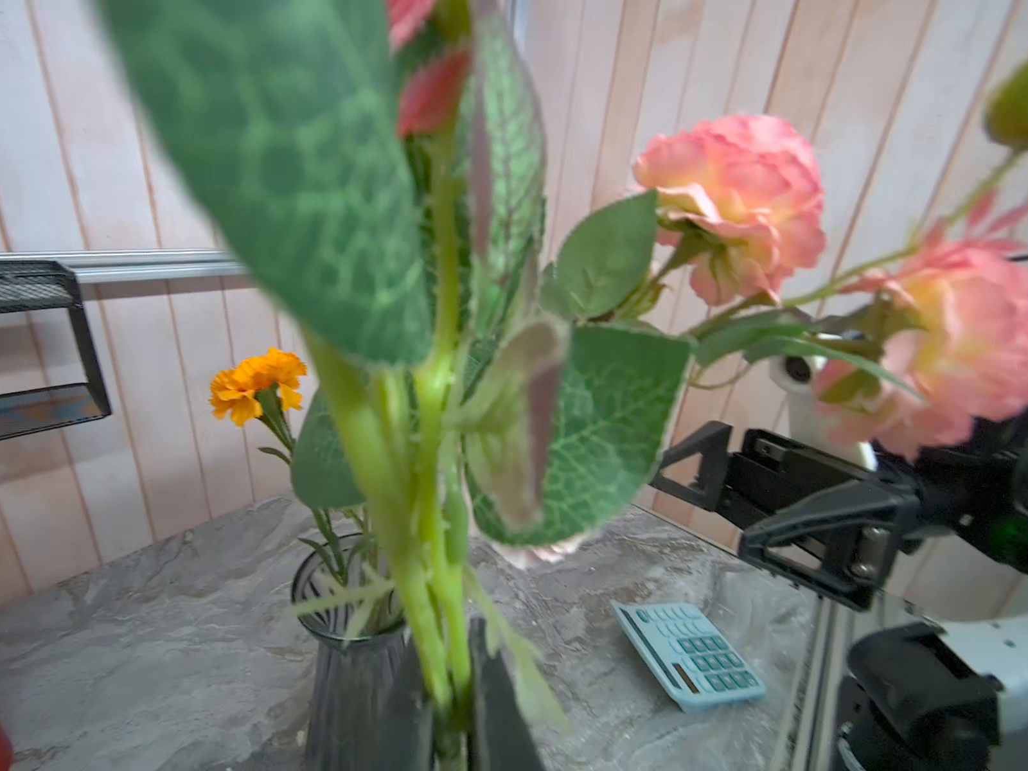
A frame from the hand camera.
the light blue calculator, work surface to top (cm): 3.1
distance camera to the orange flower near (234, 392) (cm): 30.1
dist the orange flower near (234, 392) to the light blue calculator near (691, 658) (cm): 53.0
